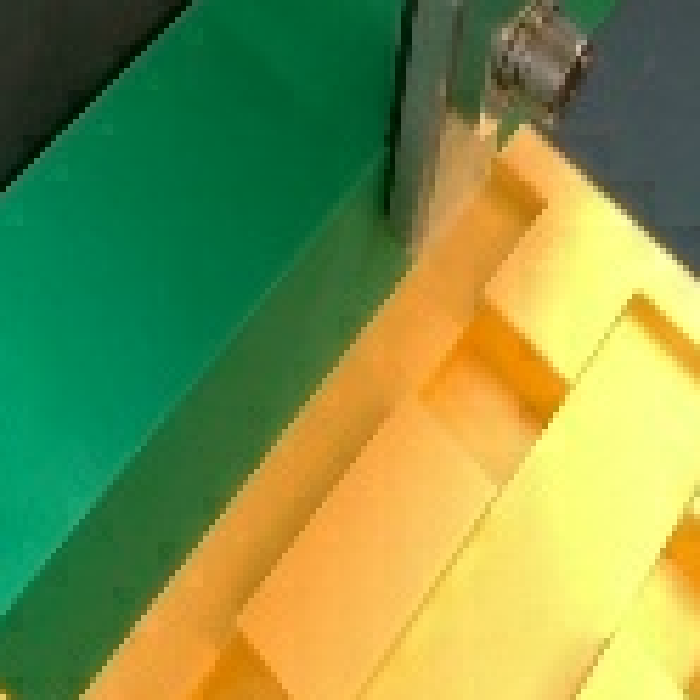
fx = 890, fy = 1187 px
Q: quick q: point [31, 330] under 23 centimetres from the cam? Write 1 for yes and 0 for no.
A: 1
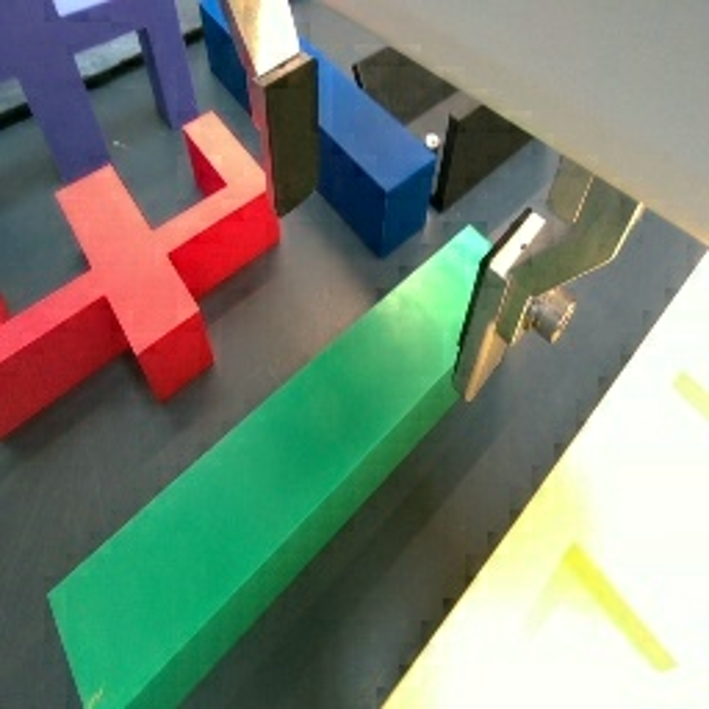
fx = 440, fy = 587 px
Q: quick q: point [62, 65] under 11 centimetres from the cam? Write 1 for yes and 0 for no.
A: 0
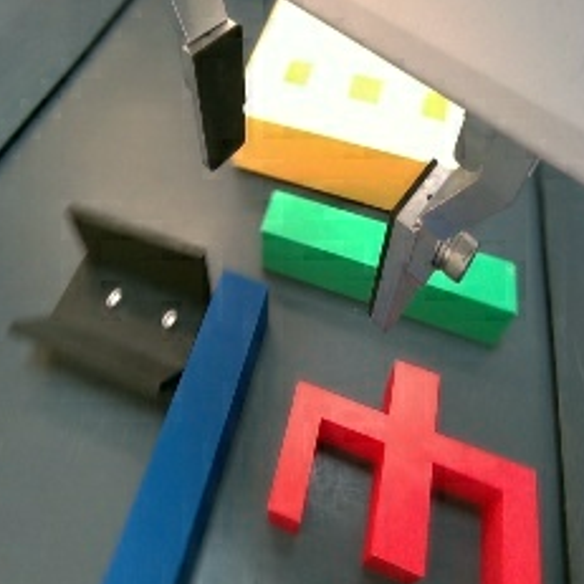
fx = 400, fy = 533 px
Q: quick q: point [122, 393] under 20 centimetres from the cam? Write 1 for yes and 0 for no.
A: 0
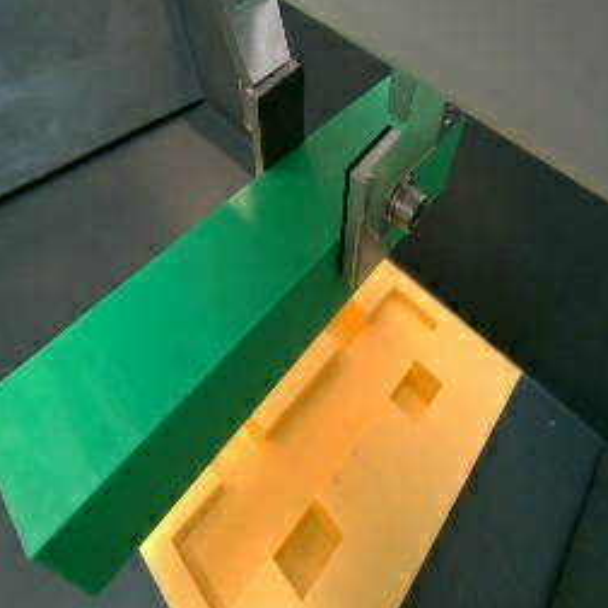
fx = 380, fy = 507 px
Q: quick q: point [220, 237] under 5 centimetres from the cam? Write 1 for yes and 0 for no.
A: 0
